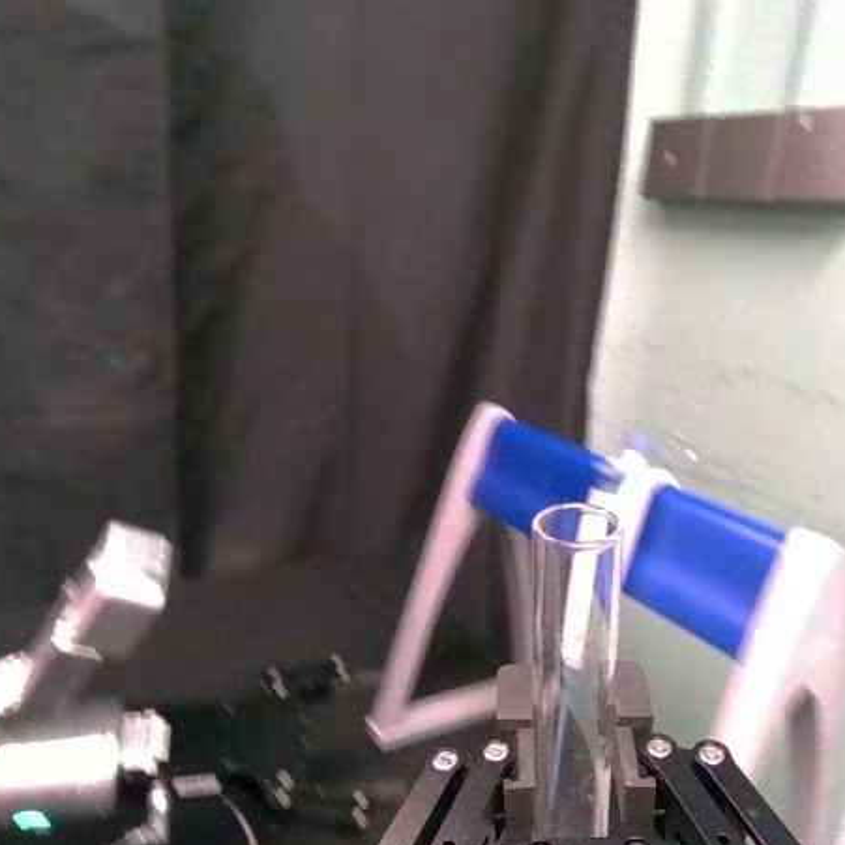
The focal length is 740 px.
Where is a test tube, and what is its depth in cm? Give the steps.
Position in the image: (579, 666)
Edges: (535, 670), (612, 669)
Apparent size = √((612 - 535)² + (670 - 669)²) = 77 px
Real size ≈ 1.4 cm
Depth = focal length × real size / apparent size = 740 × 1.4 / 77 = 13.5 cm
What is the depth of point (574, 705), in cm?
13.5
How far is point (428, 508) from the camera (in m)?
0.950
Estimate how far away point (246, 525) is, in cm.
84.0
